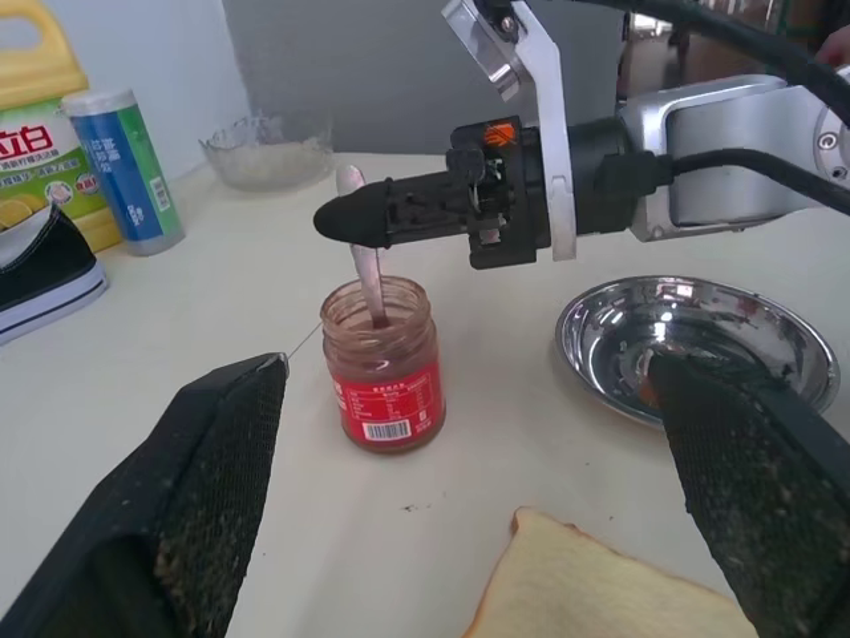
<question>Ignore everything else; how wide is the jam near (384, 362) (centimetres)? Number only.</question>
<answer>5.2</answer>
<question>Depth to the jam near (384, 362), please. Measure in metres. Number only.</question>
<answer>0.237</answer>
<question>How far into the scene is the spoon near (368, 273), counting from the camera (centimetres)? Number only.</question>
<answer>23.5</answer>
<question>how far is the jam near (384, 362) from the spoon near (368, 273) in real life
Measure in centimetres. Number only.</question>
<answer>4.0</answer>
